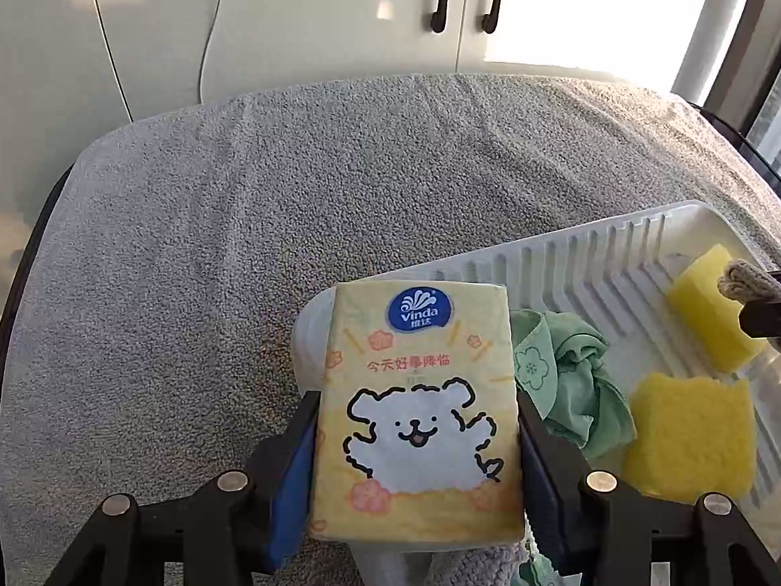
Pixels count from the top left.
(1) What's the actual width across the yellow tissue pack?
Solution: 2.0 in
